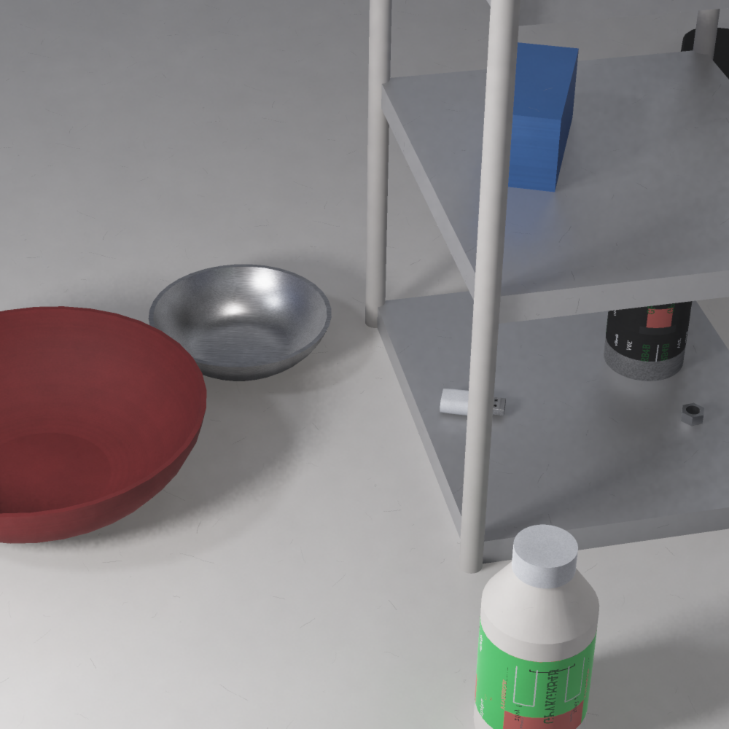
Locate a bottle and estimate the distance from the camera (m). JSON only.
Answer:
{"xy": [536, 637], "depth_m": 0.822}

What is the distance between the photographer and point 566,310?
2.937 feet

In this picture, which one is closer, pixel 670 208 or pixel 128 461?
pixel 670 208

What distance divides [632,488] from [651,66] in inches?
10.46

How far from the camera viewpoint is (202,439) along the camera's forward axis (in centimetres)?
107.4

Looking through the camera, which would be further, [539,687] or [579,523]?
[579,523]

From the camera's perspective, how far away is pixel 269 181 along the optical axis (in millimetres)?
1326

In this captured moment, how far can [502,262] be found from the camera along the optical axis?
0.86 metres

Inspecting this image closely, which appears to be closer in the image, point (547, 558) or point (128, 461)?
point (547, 558)

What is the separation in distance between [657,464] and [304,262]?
32.2cm

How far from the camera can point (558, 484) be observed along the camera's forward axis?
3.336ft

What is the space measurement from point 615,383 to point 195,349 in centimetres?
27.0

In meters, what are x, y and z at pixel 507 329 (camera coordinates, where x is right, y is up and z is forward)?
(0.092, 0.022, 1.142)

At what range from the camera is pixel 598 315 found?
115.7 centimetres

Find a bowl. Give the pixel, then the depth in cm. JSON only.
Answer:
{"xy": [243, 319], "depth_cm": 116.9}

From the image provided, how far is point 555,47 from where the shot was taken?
3.312ft

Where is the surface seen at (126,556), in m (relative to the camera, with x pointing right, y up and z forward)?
(-0.133, -0.107, 0.988)

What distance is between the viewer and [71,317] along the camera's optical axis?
1.09 meters

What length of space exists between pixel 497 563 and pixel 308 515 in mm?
114
